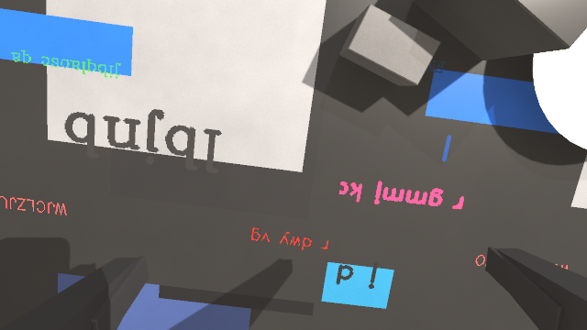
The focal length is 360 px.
[INFO] the block at (389, 47) depth estimate (m): 0.17
[INFO] the surface at (359, 168) depth estimate (m): 0.21
[INFO] the surface at (285, 263) depth estimate (m): 0.22
[INFO] the surface at (464, 196) depth estimate (m): 0.22
[INFO] the surface at (222, 48) depth estimate (m): 0.20
[INFO] the surface at (56, 66) depth estimate (m): 0.20
[INFO] real distance the surface at (201, 110) to the block at (389, 47) (m): 0.11
